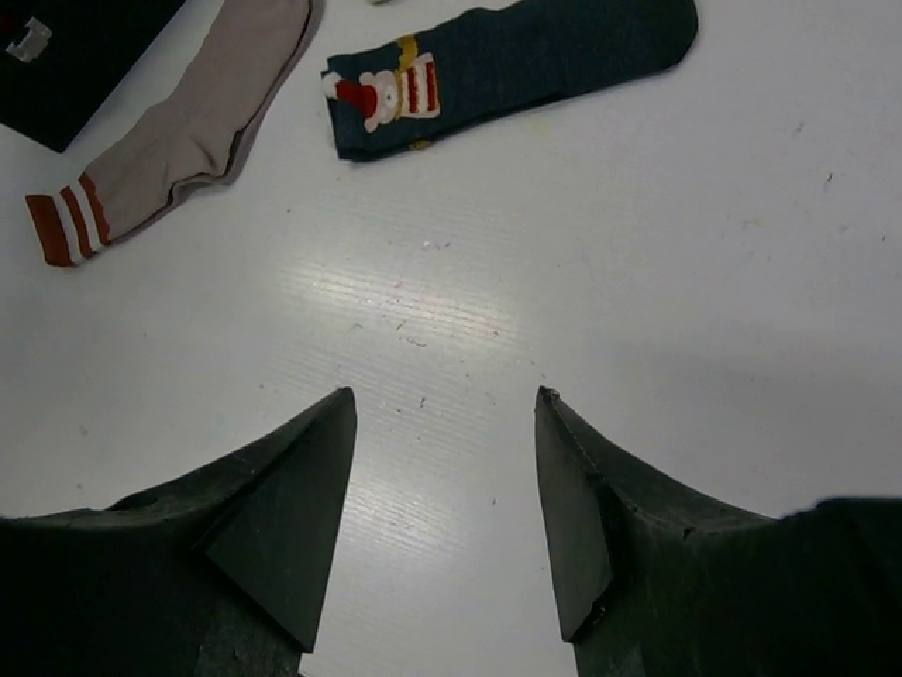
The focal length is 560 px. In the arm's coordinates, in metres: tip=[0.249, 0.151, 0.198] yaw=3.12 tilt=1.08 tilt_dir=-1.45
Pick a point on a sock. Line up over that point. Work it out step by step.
Sock: pixel (489, 64)
Spot straight below the gripper: (537, 425)
Error right in the image ≈ -0.025 m
Error up in the image ≈ 0.236 m
Image right, in the arm's axes = (cos(yaw), sin(yaw)) = (cos(3.12), sin(3.12)) = (-1.000, 0.022)
Image up, in the arm's axes = (-sin(yaw), cos(yaw)) = (-0.022, -1.000)
Move = error right · image right + error up · image up = -0.025 · (-1.000, 0.022) + 0.236 · (-0.022, -1.000) = (0.020, -0.237) m
Target = tip + move = (0.249, 0.151) + (0.020, -0.237) = (0.269, -0.086) m
Length of the move = √(0.020² + (-0.237)²) = 0.238 m
Already lined up (within 0.02 m)? 0.238 ≥ 0.02, so no
